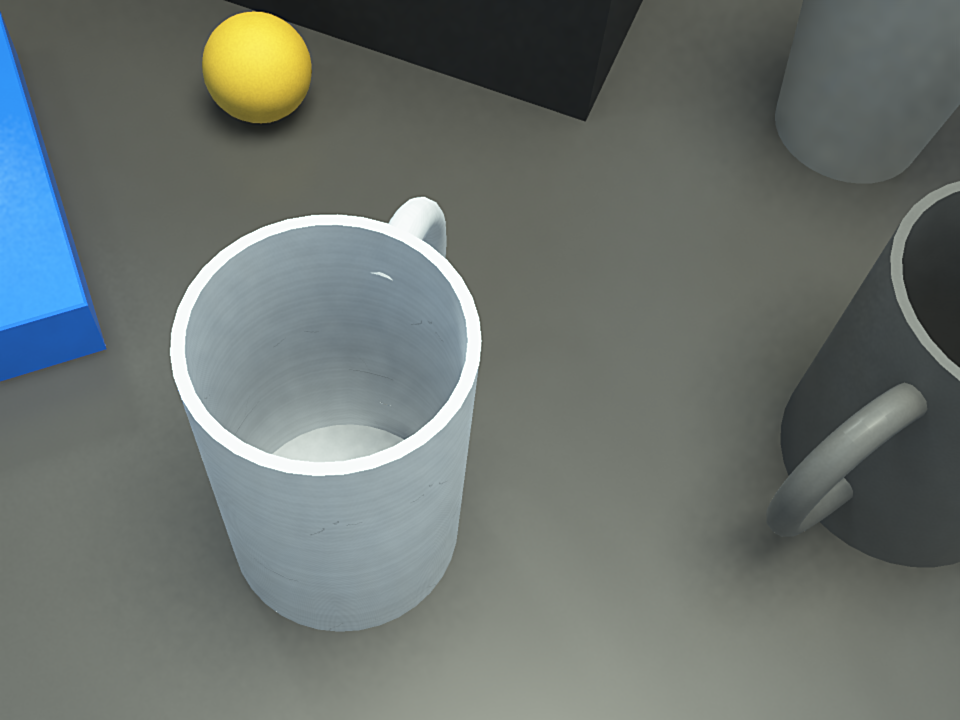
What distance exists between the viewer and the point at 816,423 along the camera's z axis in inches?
12.95

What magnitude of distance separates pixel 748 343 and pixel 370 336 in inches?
5.75

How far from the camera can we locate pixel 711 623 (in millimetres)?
326

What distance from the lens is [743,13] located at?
0.467 metres

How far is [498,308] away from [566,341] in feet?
0.087

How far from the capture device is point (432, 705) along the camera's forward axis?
0.308m

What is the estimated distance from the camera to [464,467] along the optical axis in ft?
0.932

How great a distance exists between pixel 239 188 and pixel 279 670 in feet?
0.585

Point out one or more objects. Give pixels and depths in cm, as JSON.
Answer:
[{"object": "mug", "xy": [918, 393], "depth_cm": 27.6}]

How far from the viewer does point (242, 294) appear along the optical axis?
0.268 metres

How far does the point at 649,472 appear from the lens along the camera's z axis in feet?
1.151

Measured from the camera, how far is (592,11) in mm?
384

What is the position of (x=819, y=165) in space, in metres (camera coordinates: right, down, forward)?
(0.130, -0.075, 0.419)

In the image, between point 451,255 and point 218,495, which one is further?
point 451,255

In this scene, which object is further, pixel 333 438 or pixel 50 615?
pixel 333 438

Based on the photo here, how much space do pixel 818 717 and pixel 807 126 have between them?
215mm

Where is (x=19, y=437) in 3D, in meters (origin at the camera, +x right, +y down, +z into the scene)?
(-0.145, 0.024, 0.343)

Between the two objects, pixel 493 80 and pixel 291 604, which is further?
pixel 493 80
